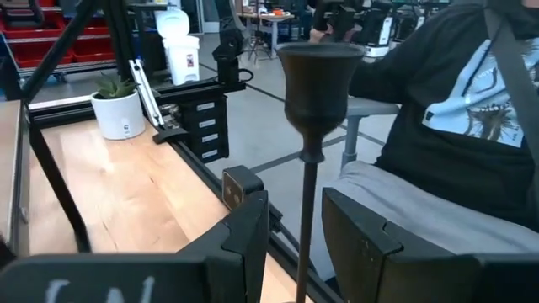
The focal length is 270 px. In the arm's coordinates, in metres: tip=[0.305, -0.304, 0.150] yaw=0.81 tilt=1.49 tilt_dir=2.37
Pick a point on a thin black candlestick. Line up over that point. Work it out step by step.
Thin black candlestick: pixel (312, 167)
Where the gripper would land: (296, 201)
Error right in the picture ≈ 0.005 m
Error up in the picture ≈ 0.005 m
Picture right, in the arm's axes = (cos(yaw), sin(yaw)) = (cos(0.81), sin(0.81)) = (0.689, 0.724)
Picture up, in the arm's axes = (-sin(yaw), cos(yaw)) = (-0.724, 0.689)
Move = error right × picture right + error up × picture up = 0.005 × (0.689, 0.724) + 0.005 × (-0.724, 0.689) = (0.000, 0.007) m
New position = tip + move = (0.305, -0.304) + (0.000, 0.007) = (0.305, -0.297) m
Length of the move = √(0.000² + 0.007²) = 0.007 m
Lined up already (within 0.02 m)? 0.007 < 0.02, so yes
